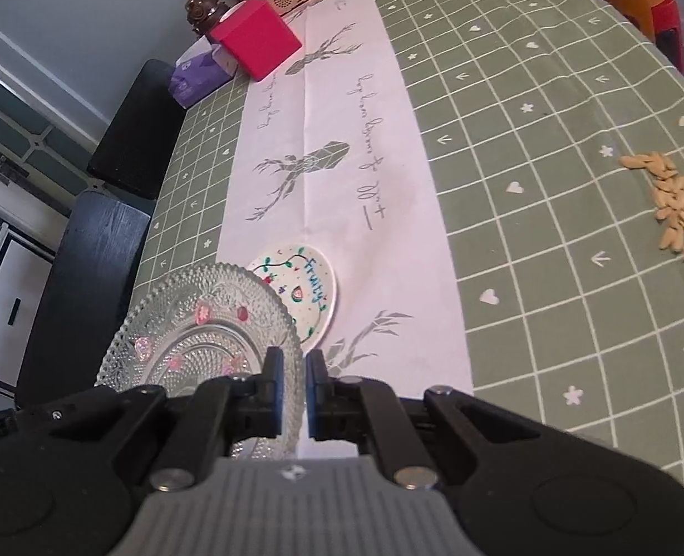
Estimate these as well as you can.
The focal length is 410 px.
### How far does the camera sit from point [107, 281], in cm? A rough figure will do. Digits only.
62

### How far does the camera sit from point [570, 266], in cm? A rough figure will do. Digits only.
29

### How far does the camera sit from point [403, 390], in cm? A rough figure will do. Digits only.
32

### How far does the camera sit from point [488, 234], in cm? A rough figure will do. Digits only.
34

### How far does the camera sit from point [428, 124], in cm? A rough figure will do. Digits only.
44

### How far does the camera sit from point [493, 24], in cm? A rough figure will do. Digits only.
46

